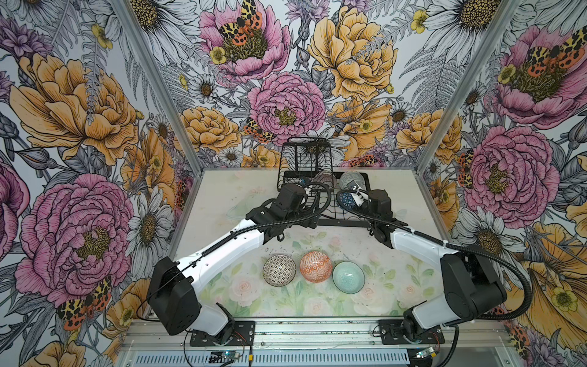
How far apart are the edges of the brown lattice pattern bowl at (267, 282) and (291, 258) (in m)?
0.119
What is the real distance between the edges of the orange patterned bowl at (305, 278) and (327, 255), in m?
0.118
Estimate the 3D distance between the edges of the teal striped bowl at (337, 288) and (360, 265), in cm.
12.0
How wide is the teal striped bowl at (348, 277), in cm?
11.8
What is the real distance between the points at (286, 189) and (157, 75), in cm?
72.4
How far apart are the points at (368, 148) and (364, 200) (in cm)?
49.0
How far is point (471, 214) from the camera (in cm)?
91.3
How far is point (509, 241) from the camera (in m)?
0.752
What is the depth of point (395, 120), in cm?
106.0
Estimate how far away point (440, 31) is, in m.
0.798
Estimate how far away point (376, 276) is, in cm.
87.9
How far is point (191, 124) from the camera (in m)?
1.064
